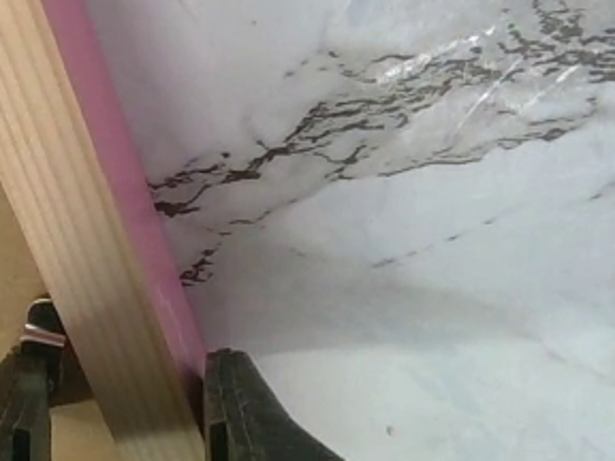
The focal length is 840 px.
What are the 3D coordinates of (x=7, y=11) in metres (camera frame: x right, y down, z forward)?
(-0.042, -0.031, 0.114)

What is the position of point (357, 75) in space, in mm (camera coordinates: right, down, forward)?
(7, -24, 132)

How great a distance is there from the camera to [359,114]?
0.136m

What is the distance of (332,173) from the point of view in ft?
0.460

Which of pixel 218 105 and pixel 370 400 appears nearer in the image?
pixel 218 105

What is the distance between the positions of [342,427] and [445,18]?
0.263ft

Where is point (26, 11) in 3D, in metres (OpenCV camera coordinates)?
(-0.039, -0.031, 0.114)

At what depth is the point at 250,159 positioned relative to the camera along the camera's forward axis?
138 millimetres

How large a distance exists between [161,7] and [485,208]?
62 mm

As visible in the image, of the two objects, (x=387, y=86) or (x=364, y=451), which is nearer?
(x=387, y=86)

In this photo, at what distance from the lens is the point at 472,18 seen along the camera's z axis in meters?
0.129

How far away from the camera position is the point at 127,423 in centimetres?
14.2

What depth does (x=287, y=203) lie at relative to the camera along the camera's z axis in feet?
0.467

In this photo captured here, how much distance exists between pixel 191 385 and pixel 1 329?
3.8 centimetres

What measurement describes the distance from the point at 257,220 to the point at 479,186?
3.6cm

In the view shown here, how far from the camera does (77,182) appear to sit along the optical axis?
4.86 inches

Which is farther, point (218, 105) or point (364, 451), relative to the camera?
point (364, 451)

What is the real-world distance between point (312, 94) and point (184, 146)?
2.2 cm

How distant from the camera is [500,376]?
0.161 m

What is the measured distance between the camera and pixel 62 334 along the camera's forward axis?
14.4 centimetres

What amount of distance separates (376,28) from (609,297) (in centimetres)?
6.4
